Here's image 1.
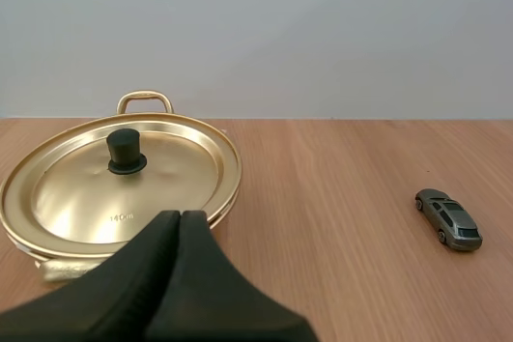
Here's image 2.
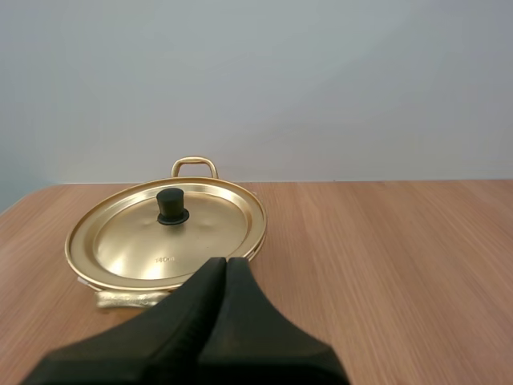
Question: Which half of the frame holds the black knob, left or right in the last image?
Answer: Left

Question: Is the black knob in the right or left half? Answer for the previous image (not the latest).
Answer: Left

